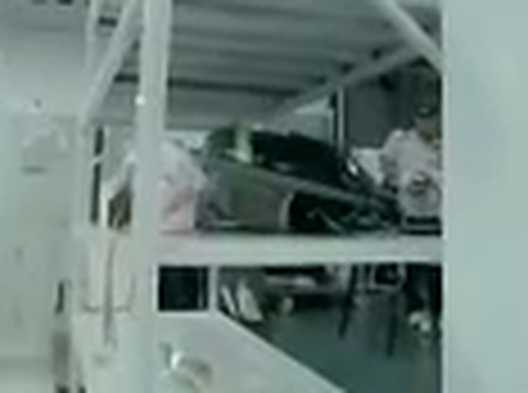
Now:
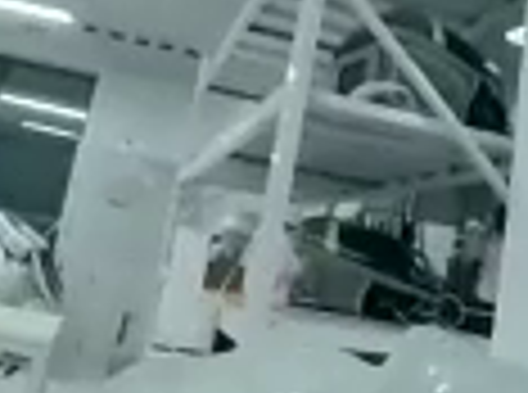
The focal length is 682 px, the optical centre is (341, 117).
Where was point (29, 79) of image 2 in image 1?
out of view
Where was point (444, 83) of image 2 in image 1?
out of view
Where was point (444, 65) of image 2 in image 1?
out of view
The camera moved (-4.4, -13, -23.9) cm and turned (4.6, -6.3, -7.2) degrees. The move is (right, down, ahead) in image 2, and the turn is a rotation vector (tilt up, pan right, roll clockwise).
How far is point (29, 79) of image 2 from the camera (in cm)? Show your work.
Same point in image 1: out of view, so can't triangulate
Estimated depth ≈ 569.9 cm
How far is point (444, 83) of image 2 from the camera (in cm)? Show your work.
Same point in image 1: out of view, so can't triangulate
Estimated depth ≈ 142.9 cm
